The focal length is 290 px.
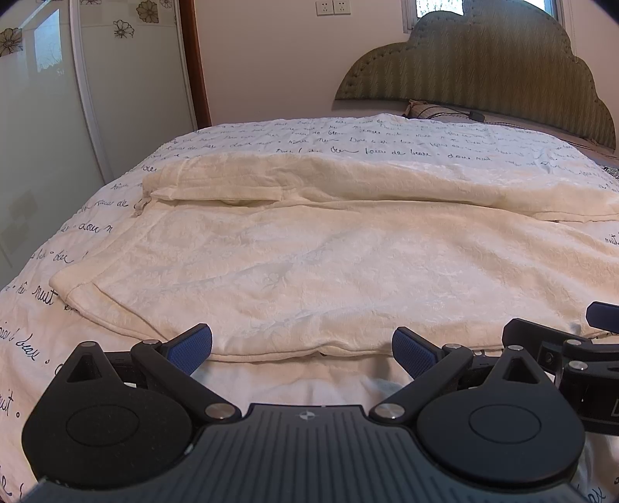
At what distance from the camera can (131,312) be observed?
0.680 feet

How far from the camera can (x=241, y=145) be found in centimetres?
56.7

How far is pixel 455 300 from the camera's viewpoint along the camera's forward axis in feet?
0.669

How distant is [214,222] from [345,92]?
1.356 metres

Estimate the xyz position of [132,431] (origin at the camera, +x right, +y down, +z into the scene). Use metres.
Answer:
(-0.038, 0.038, 0.047)

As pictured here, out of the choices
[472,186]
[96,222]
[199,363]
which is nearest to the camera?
[199,363]

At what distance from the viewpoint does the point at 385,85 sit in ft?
4.172

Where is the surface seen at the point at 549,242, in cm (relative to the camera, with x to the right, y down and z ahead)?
(28.2, -2.0, 24.4)

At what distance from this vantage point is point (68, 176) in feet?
2.074

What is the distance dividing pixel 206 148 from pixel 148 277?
41.6 centimetres

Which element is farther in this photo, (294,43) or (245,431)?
(294,43)

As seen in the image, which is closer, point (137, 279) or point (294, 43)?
point (137, 279)

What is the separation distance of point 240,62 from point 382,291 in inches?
63.97

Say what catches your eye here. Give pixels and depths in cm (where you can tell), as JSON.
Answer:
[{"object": "pants", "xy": [310, 263], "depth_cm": 25.2}, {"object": "bed", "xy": [23, 372]}]

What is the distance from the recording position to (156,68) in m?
1.009

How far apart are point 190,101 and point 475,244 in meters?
1.673

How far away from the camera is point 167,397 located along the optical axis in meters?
0.061

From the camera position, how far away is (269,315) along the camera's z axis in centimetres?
20.9
